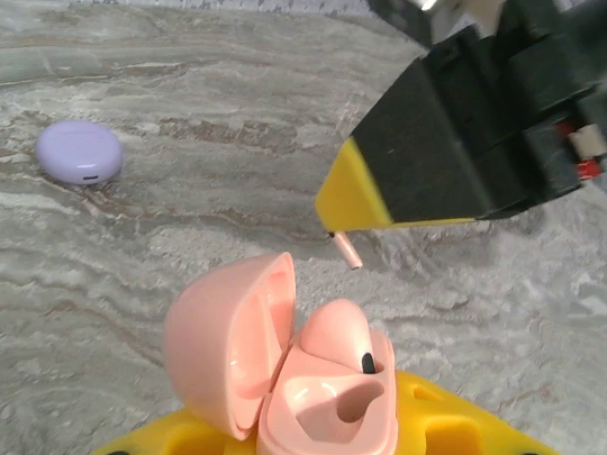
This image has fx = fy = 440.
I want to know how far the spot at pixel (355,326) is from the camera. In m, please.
approximately 0.077 metres
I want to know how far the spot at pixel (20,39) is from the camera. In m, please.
approximately 0.360 metres
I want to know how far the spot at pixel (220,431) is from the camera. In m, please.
approximately 0.061 metres
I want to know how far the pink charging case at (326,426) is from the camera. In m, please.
approximately 0.065 metres
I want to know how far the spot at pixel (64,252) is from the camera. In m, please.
approximately 0.245 metres
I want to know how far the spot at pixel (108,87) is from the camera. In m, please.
approximately 0.358 metres
